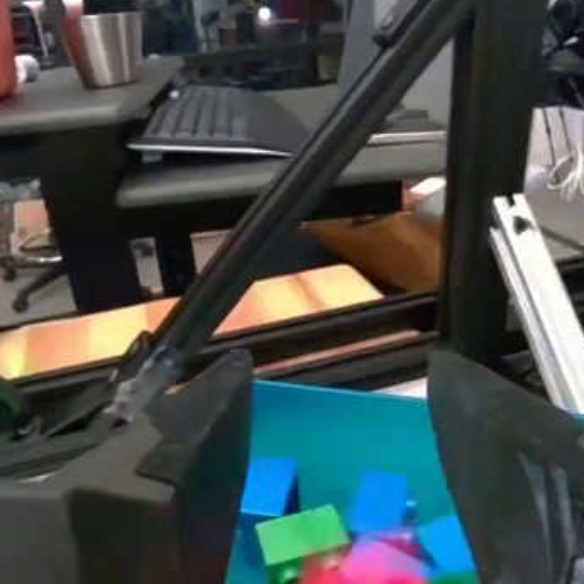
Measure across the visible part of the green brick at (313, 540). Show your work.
True size ≈ 3.1 cm
Edges: (264, 554), (345, 532)
Apparent size = √((345 − 264)² + (554 − 532)²) = 84 px
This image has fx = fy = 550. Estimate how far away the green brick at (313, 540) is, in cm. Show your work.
Distance from the camera = focal length × true size / apparent size = 550 × 3.1 / 84 = 20.3 cm
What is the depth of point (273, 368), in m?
0.343
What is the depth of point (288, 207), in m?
0.270
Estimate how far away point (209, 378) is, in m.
0.091
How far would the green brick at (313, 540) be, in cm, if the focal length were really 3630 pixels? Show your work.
Distance from the camera = focal length × true size / apparent size = 3630 × 3.1 / 84 = 134.0 cm
